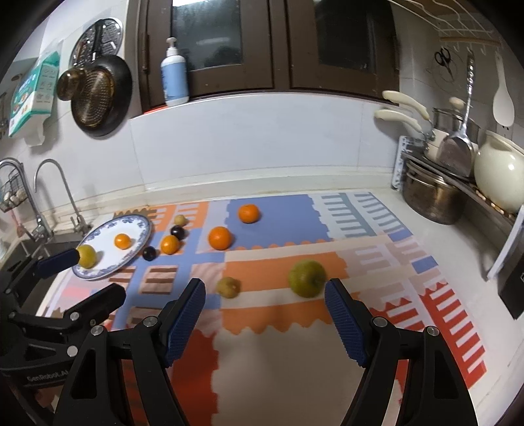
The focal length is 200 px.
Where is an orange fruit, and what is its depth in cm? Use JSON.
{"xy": [221, 238], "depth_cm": 32.3}
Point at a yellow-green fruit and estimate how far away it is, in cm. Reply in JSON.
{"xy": [228, 287], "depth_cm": 24.4}
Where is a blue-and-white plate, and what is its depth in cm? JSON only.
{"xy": [111, 258], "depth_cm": 31.5}
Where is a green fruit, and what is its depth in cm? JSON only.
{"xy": [306, 278], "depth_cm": 22.8}
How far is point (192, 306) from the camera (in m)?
0.091
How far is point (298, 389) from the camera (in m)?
0.151
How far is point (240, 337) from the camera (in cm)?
20.7
